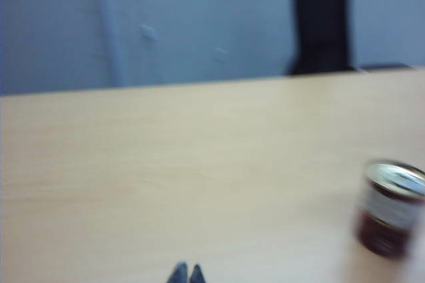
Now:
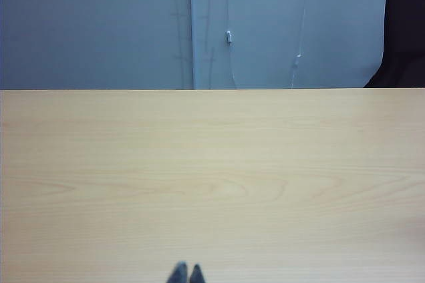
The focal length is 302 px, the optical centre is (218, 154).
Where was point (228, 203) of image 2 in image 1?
[141, 201]
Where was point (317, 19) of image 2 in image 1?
[234, 13]
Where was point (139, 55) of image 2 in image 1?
[52, 55]
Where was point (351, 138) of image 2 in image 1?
[261, 125]
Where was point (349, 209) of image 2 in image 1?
[256, 191]
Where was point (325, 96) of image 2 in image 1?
[239, 88]
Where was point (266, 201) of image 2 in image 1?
[179, 194]
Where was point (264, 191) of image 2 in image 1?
[178, 185]
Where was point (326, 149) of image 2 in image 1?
[238, 138]
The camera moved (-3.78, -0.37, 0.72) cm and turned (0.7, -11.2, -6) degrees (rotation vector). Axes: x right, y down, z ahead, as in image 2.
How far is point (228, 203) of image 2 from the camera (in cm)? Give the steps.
Same point in image 1: (141, 201)
Lens distortion: small
Without the rotation = (141, 201) rotated by (-0.7, 11.2, 6) degrees = (197, 198)
Shift in x = 197 - 228 = -31 px
Pixels from centre = 197 - 218 = -21 px
Depth = (focal length · move right - pixels from centre · move ahead) / shift = (302 · (-3.78) - (-21) · 0.72) / (-31) = (-1141.56 - (-15.12)) / (-31) = -1126.44 / (-31) = 36.3 cm
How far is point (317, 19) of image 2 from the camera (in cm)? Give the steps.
Same point in image 1: (234, 13)
Lens distortion: small
Without the rotation = (234, 13) rotated by (-0.7, 11.2, 6) degrees = (309, 18)
Shift in x = 309 - 317 = -8 px, too small to triangulate
Estimated depth ≈ 182.6 cm
